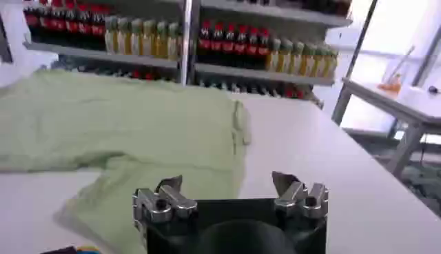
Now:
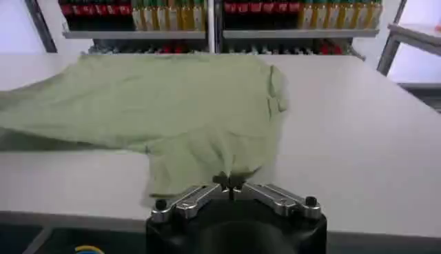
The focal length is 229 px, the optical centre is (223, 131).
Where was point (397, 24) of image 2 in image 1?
[349, 78]
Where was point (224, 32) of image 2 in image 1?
[196, 65]
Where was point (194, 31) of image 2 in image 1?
[167, 60]
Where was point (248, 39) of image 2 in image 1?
[219, 75]
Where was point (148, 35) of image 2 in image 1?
[119, 58]
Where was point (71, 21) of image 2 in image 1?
[35, 33]
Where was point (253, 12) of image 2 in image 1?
[225, 50]
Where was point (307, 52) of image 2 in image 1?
[273, 92]
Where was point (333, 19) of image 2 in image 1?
[296, 67]
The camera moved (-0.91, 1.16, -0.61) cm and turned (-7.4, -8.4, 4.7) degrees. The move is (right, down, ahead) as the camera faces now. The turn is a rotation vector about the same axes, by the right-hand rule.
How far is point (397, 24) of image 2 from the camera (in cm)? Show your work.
In image 1: (349, 78)
Lens distortion: small
Without the rotation = (349, 78) rotated by (7.4, 8.4, -4.7) degrees = (397, 25)
Shift in y = 25 - 24 = 1 px, too small to triangulate
Depth ≈ 112.9 cm
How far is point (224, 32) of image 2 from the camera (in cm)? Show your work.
In image 1: (196, 65)
Lens distortion: small
Without the rotation = (196, 65) rotated by (7.4, 8.4, -4.7) degrees = (222, 33)
Shift in x = 222 - 224 = -2 px, too small to triangulate
Depth ≈ 131.0 cm
